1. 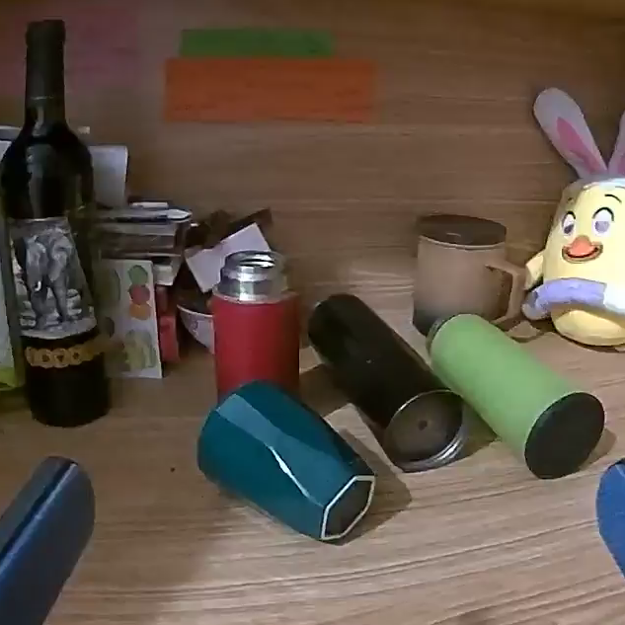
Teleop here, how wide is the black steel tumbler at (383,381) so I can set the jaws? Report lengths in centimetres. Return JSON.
{"value_cm": 6}
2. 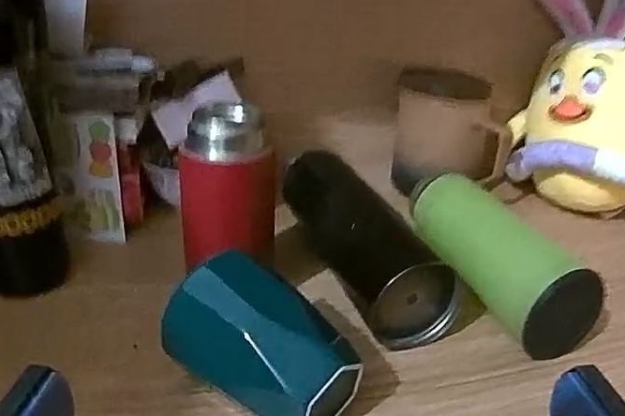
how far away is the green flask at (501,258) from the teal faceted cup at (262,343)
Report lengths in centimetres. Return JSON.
{"value_cm": 17}
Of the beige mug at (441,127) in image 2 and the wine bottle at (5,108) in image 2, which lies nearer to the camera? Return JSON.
{"value": "wine bottle"}
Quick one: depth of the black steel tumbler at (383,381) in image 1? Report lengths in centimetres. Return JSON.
{"value_cm": 41}
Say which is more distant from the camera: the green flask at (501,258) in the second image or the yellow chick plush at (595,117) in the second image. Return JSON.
{"value": "yellow chick plush"}
